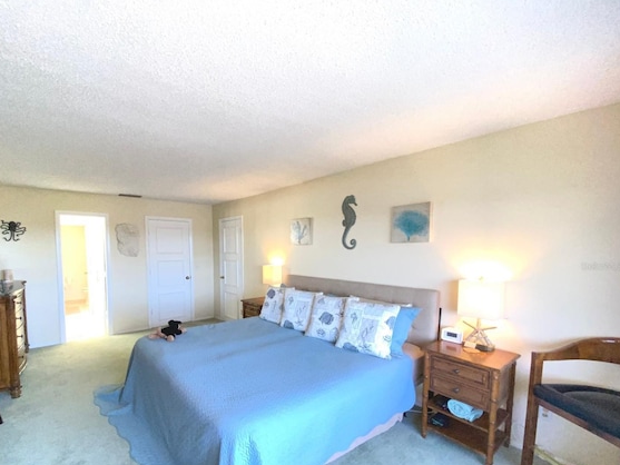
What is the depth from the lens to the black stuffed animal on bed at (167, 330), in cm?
288.7
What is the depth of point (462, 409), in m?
2.203
